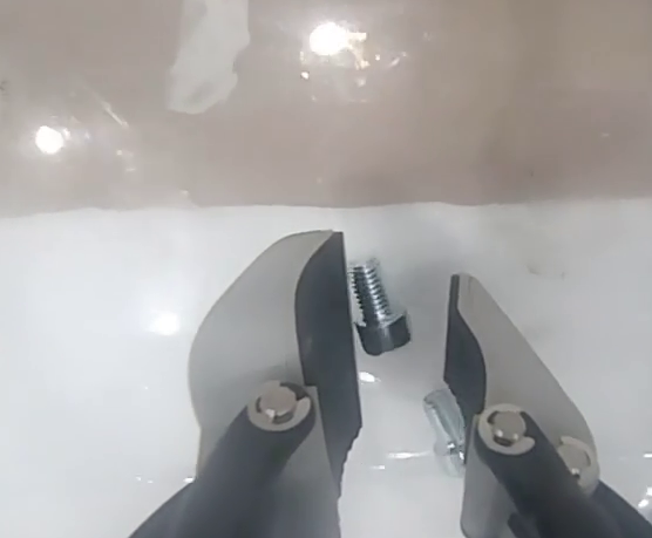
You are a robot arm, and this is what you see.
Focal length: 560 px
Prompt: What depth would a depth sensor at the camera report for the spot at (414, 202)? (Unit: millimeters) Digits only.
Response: 125

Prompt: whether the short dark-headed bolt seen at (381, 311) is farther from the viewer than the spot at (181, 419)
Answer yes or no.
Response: No

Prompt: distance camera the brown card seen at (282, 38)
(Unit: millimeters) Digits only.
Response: 117

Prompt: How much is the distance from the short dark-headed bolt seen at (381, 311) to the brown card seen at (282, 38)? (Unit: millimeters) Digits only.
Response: 61

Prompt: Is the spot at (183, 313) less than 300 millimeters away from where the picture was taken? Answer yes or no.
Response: Yes

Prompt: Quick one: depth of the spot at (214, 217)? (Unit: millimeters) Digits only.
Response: 140

